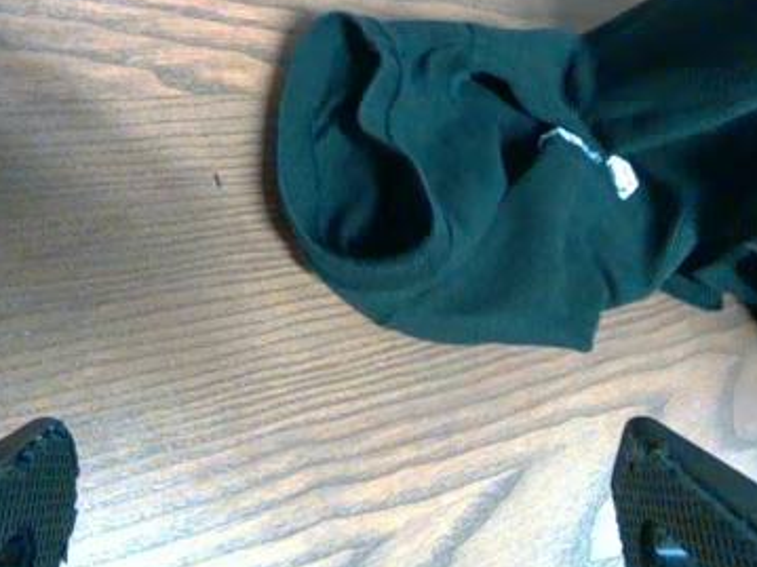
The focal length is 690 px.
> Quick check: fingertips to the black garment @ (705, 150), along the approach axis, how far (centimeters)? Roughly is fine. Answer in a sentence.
The forward offset of the black garment @ (705, 150) from the gripper's fingertips along the approach axis is 26cm.
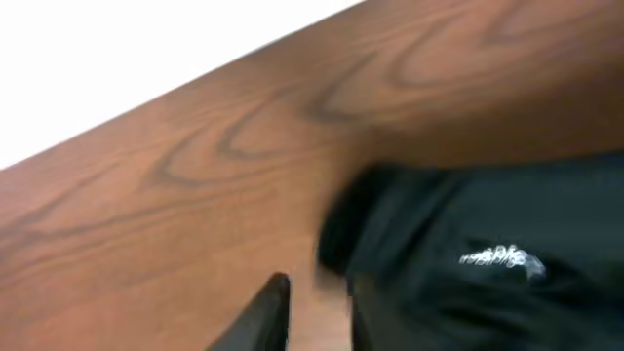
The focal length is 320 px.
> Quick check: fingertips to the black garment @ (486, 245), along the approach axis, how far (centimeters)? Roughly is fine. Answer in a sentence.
The forward offset of the black garment @ (486, 245) from the gripper's fingertips along the approach axis is 16cm.
